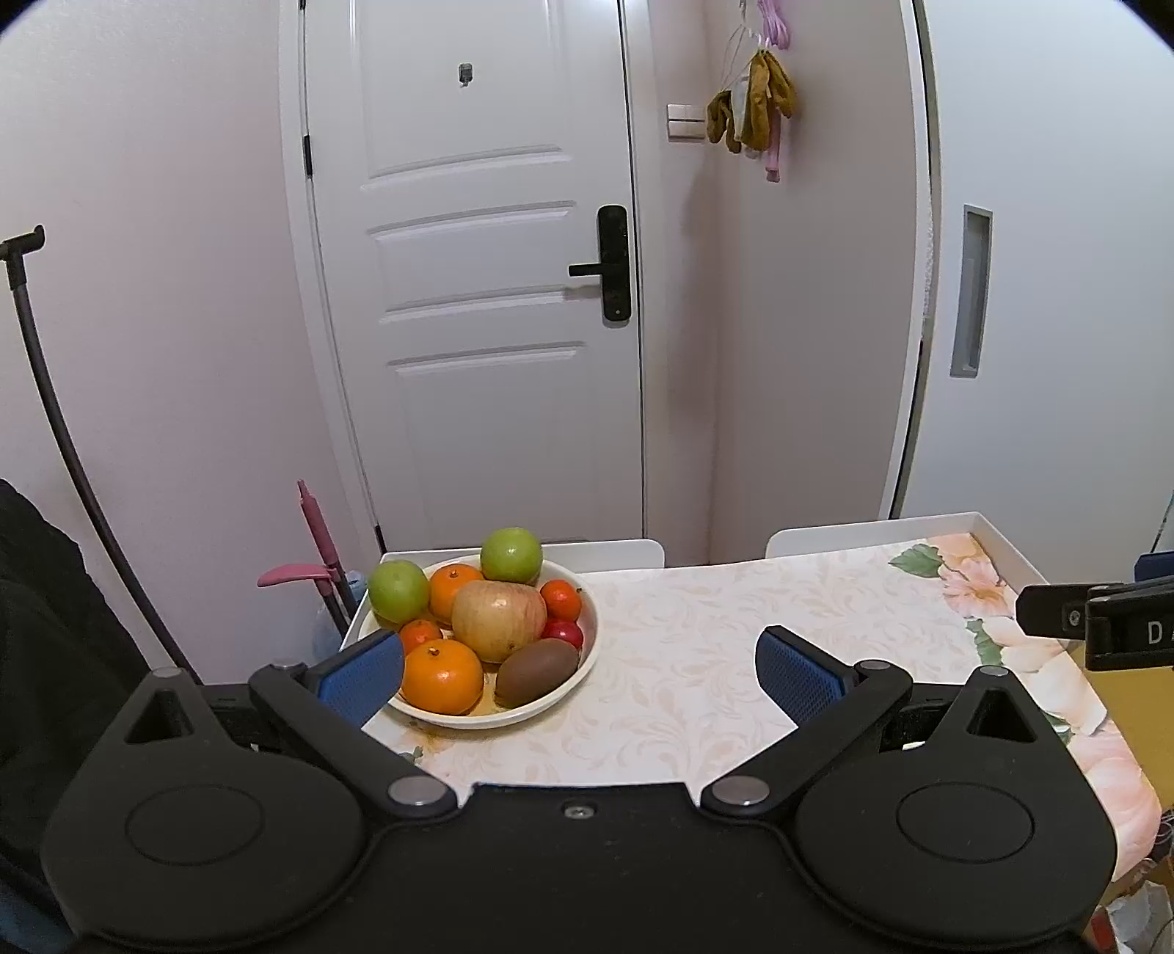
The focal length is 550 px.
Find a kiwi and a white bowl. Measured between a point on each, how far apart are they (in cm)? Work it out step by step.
Kiwi: pixel (540, 667), depth: about 37.8 cm
White bowl: pixel (486, 717), depth: about 35.1 cm
Offset across the image: about 4.6 cm
Depth offset = 37.8 - 35.1 = 2.7 cm
Distance = sqrt(offset across the image^2 + depth offset^2) = sqrt(4.6^2 + 2.7^2) = 5.3 cm
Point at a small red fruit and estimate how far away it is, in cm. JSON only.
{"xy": [564, 630], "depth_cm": 43.1}
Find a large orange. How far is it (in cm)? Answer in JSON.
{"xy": [442, 671], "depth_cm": 36.6}
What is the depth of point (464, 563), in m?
0.511
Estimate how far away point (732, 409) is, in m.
1.235
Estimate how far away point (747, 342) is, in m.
1.058
